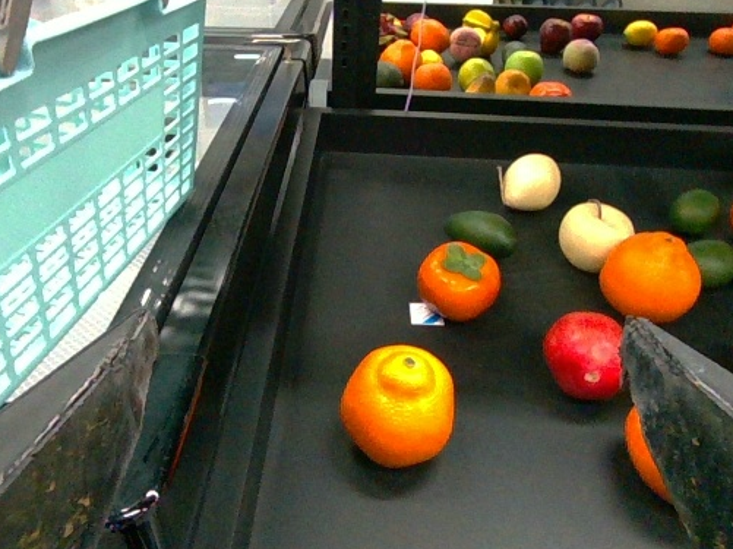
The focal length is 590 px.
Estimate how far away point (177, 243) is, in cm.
46.0
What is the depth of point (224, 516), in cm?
35.2
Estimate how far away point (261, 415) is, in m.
0.421
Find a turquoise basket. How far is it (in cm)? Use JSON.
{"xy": [16, 191], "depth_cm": 28.8}
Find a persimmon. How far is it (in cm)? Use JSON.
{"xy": [461, 278], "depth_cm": 59.7}
